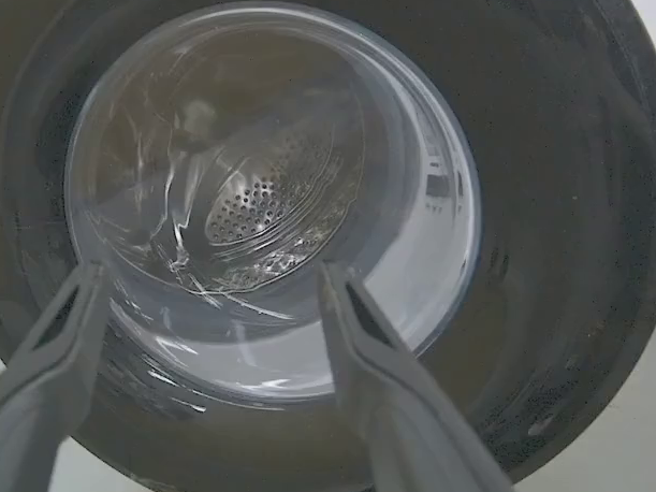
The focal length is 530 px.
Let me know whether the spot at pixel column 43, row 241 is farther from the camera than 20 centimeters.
Yes
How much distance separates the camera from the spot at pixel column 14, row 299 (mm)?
405 millimeters
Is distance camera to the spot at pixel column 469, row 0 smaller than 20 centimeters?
No
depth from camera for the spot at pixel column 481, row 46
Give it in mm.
335 millimeters
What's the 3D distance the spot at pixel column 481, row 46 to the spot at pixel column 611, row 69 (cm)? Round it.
7 centimeters
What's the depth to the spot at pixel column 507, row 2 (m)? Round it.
0.31 meters
